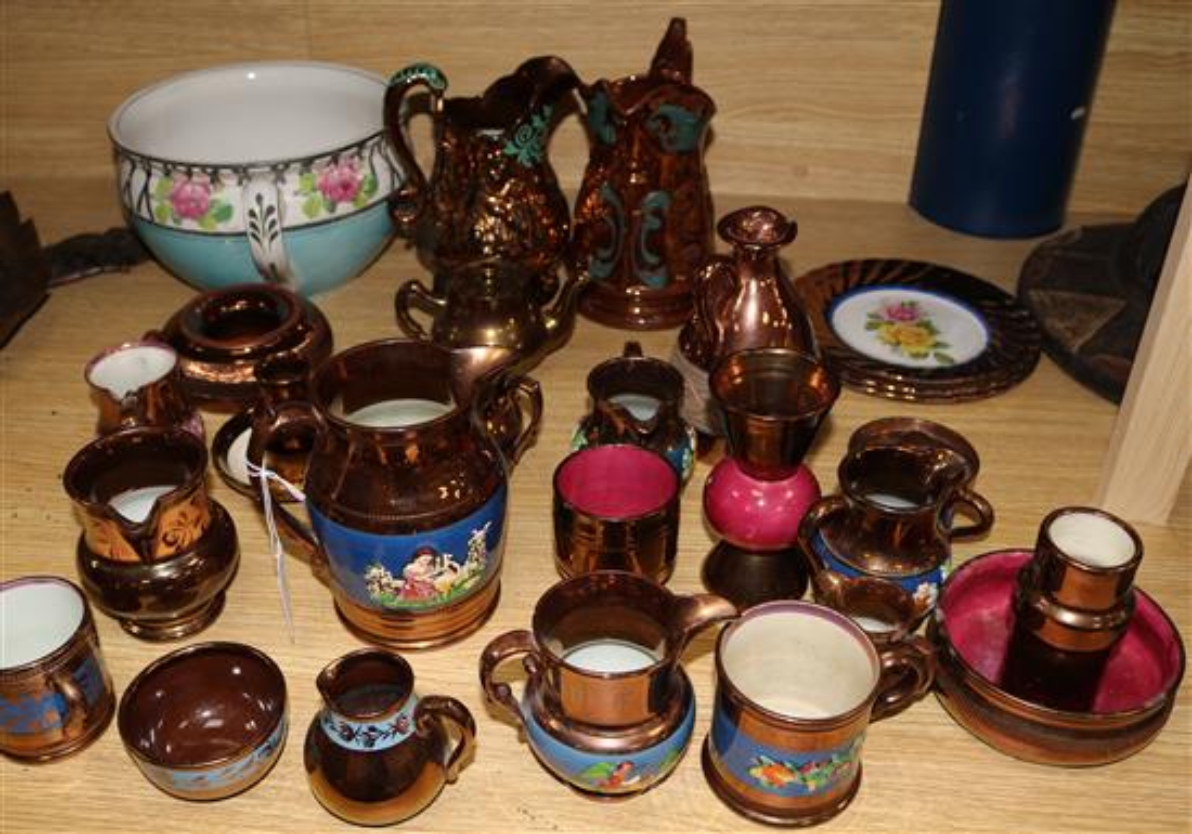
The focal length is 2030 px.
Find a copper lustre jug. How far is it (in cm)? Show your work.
Position in the image: (644, 191)
Opposite edges: (631, 326), (675, 18)
Apparent size = √((675 − 631)² + (326 − 18)²) = 311 px
Real size ≈ 22.5 cm
Depth = focal length × real size / apparent size = 2030 × 22.5 / 311 = 146.9 cm
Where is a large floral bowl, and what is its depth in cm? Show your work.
Position in the image: (258, 174)
Opposite edges: (118, 163), (399, 183)
Apparent size = √((399 − 118)² + (183 − 163)²) = 282 px
Real size ≈ 20.6 cm
Depth = focal length × real size / apparent size = 2030 × 20.6 / 282 = 148.3 cm
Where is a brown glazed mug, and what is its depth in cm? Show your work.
Position in the image: (796, 711)
Opposite edges: (763, 822), (826, 609)
Apparent size = √((826 − 763)² + (822 − 609)²) = 222 px
Real size ≈ 12.7 cm
Depth = focal length × real size / apparent size = 2030 × 12.7 / 222 = 116.1 cm
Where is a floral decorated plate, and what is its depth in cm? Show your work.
Position in the image: (920, 330)
Opposite edges: (802, 302), (1037, 356)
Apparent size = √((1037 − 802)² + (356 − 302)²) = 241 px
Real size ≈ 17.7 cm
Depth = focal length × real size / apparent size = 2030 × 17.7 / 241 = 149.1 cm
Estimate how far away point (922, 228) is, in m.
1.63
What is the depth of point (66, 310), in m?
1.53
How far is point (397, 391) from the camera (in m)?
1.28
